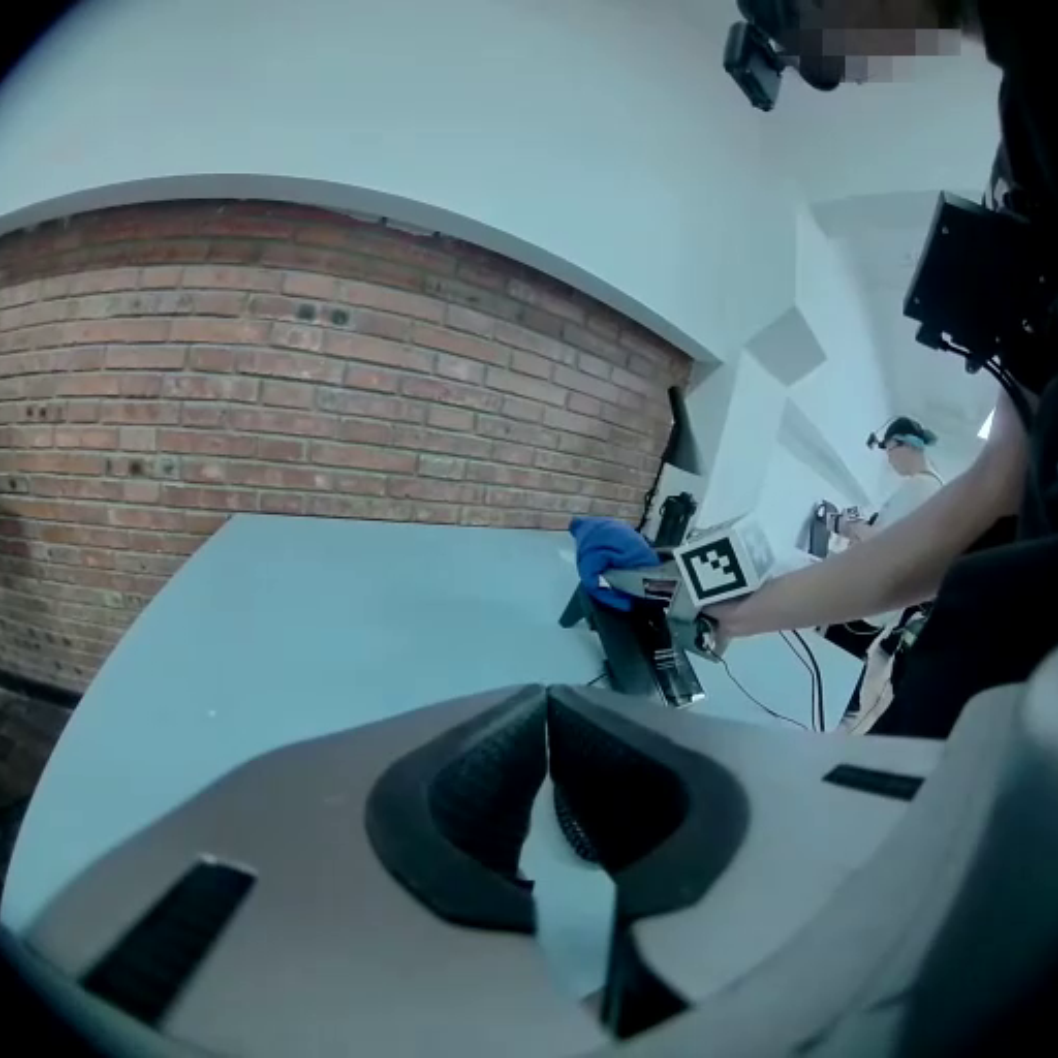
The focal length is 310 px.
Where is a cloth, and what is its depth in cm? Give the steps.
Position in the image: (610, 548)
Opposite edges: (582, 594), (627, 524)
Apparent size = √((627 - 582)² + (594 - 524)²) = 83 px
Physical size ≈ 10.5 cm
Depth = focal length · physical size / apparent size = 310 · 10.5 / 83 = 39.2 cm
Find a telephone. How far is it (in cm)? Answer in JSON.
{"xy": [641, 651], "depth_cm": 36.6}
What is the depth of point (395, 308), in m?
0.547
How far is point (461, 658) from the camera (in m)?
0.357
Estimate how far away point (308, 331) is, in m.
0.481
